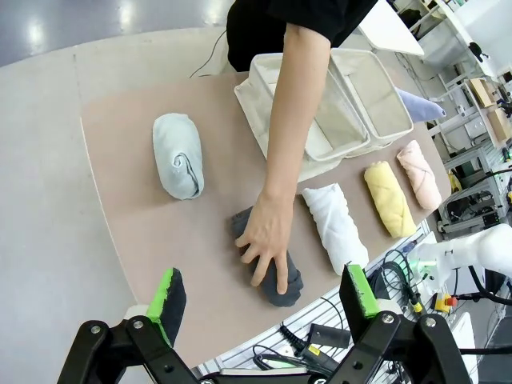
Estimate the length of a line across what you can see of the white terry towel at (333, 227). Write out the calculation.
Actual size ≈ 8.2 cm
Opposite edges: (319, 234), (352, 220)
Size in pixels = √((352 - 319)² + (234 - 220)²) = 36 px
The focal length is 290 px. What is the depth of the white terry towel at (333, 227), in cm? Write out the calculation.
Distance = focal length × actual size / size in pixels = 290 × 8.2 / 36 = 66.1 cm
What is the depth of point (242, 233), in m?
0.550
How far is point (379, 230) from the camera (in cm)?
76.8
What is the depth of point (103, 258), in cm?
124.1
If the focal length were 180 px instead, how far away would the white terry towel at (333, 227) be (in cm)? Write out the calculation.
Distance = focal length × actual size / size in pixels = 180 × 8.2 / 36 = 41.0 cm
